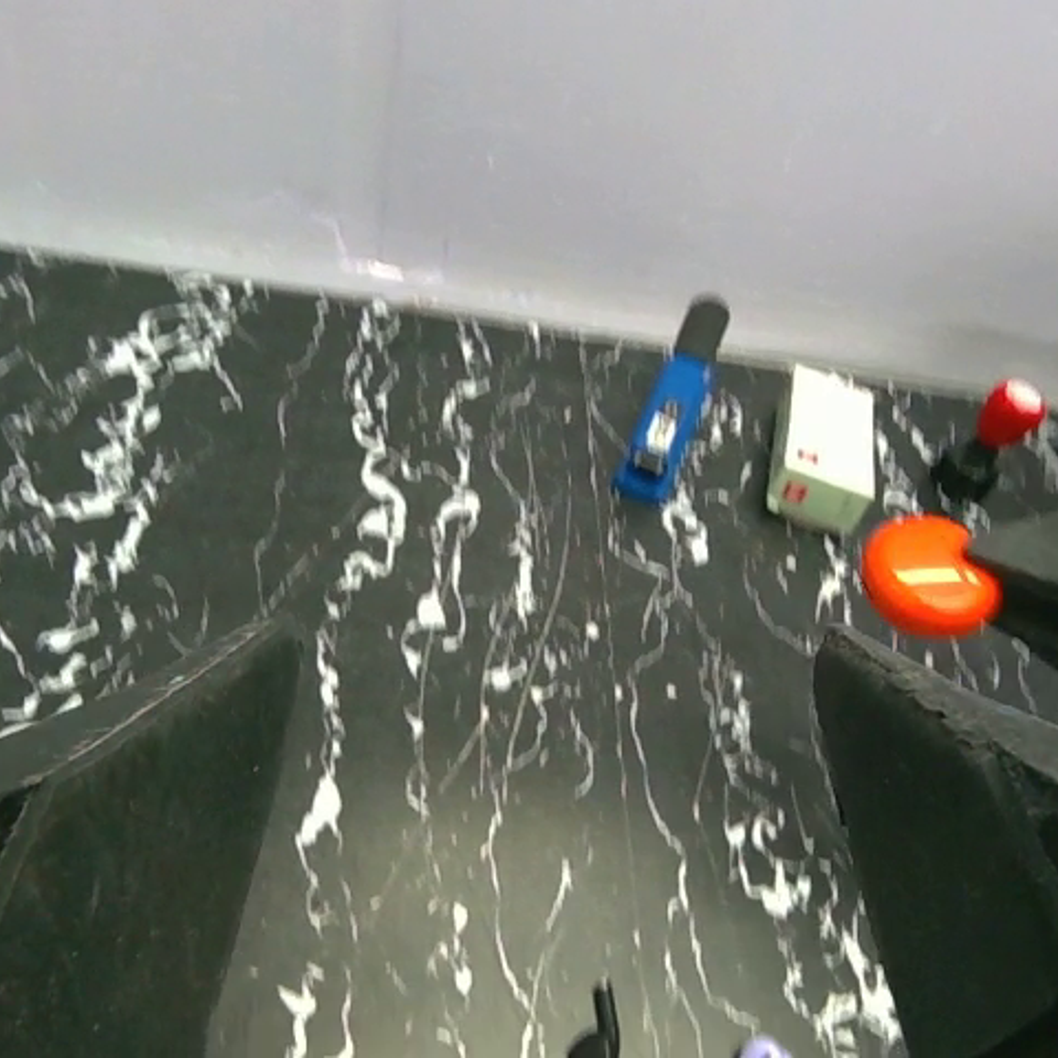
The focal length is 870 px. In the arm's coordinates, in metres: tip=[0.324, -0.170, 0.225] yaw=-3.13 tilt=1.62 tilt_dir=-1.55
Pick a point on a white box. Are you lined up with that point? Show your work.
White box: pixel (823, 486)
Going straight down, the gripper lands at: (419, 996)
Gap right in the picture ≈ 0.194 m
Gap up in the picture ≈ 0.272 m
Picture right, in the arm's axes = (cos(yaw), sin(yaw)) = (cos(-3.13), sin(-3.13)) = (-1.000, -0.012)
Picture up, in the arm's axes = (-sin(yaw), cos(yaw)) = (0.012, -1.000)
Move = gap right × picture right + gap up × picture up = 0.194 × (-1.000, -0.012) + 0.272 × (0.012, -1.000) = (-0.191, -0.274) m
Goal = tip + move = (0.324, -0.170) + (-0.191, -0.274) = (0.133, -0.444) m
Distance to move = √((-0.191)² + (-0.274)²) = 0.334 m
Lined up (within 0.02 m)? 0.334 ≥ 0.02, so no
